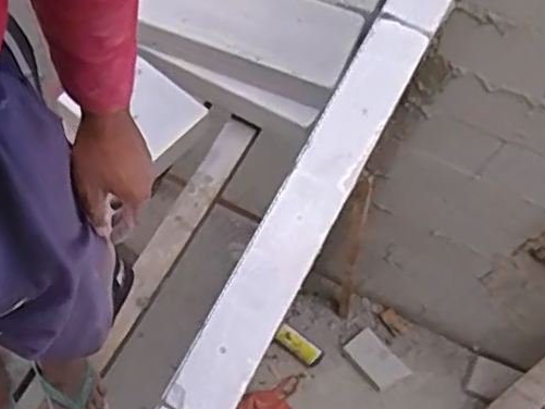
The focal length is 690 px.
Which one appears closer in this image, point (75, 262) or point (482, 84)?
point (75, 262)

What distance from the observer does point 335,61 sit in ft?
4.837

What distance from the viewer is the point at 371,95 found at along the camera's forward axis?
37.30 inches

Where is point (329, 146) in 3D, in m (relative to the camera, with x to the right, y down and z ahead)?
(0.066, -0.069, 0.906)

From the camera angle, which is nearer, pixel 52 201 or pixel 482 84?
pixel 52 201

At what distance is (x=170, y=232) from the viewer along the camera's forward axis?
4.871 ft

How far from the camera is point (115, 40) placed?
552mm

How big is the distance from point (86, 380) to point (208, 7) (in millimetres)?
835

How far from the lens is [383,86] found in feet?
3.155

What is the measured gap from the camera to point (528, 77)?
75.53 inches

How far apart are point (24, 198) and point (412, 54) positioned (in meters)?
0.597

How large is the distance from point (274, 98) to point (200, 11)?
25.7 cm

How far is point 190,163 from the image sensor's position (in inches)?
59.53

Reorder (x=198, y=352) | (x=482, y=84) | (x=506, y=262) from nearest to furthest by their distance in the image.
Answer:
(x=198, y=352)
(x=482, y=84)
(x=506, y=262)

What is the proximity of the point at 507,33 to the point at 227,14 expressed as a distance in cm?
70.7

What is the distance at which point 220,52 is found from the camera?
60.03 inches

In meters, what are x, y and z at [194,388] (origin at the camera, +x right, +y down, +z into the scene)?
(-0.086, 0.205, 0.748)

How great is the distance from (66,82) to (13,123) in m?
0.068

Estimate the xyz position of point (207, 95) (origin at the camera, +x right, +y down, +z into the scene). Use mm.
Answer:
(-146, -232, 1529)

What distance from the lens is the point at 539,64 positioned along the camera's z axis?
186.7cm

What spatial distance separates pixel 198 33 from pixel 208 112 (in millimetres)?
170

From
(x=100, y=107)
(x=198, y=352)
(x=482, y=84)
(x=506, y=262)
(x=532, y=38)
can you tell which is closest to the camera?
(x=100, y=107)
